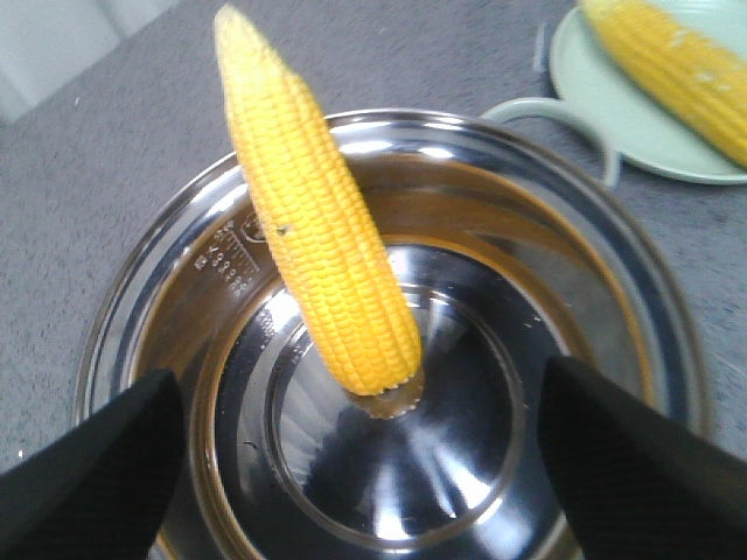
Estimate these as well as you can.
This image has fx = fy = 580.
Q1. I need the offset from my fingertips to the plate at (647, 134) along my own left/right, up/down and forward/back axes. (Unit: centimeters)
A1. right by 20 centimeters, then up by 0 centimeters, then forward by 30 centimeters

